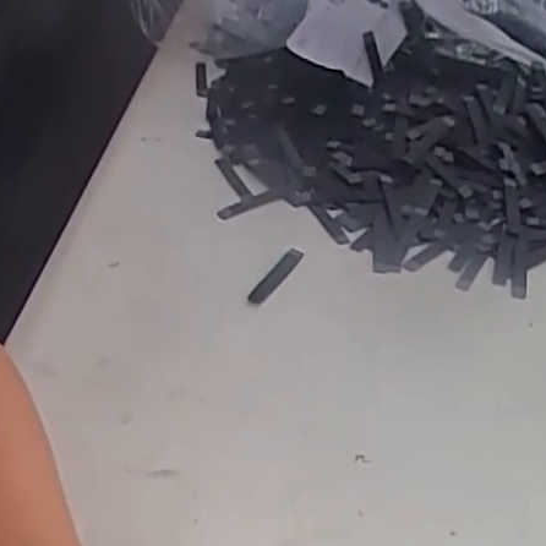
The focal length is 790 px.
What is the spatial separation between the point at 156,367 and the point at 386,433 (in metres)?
0.13

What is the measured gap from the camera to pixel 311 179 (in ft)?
1.93

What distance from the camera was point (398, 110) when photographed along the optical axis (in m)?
0.64

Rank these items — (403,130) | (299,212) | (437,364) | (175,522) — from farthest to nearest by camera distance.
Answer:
(403,130) > (299,212) > (437,364) > (175,522)

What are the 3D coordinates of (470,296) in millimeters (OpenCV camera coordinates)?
(127, 16, 509)

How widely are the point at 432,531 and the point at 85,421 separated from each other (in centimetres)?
18.1

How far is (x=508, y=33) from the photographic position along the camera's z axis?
26.97 inches

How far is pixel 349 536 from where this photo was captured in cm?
35.8

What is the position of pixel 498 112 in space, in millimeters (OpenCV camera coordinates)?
(174, -121, 631)

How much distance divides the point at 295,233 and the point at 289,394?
5.86 inches

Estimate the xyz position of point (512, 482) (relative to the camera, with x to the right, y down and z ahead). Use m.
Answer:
(0.124, 0.109, 0.399)

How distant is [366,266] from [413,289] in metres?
0.04

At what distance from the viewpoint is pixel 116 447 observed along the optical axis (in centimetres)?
38.4

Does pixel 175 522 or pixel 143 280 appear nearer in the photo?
pixel 175 522

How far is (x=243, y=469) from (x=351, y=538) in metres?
0.06

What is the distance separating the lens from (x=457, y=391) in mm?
441

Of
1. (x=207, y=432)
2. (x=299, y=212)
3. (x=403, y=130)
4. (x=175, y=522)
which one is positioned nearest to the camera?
(x=175, y=522)

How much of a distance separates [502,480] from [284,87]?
39.2cm

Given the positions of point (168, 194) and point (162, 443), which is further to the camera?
point (168, 194)

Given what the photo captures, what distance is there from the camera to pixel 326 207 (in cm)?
56.6

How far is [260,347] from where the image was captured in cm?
45.4

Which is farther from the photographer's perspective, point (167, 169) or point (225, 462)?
point (167, 169)

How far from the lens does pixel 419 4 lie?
2.264 feet
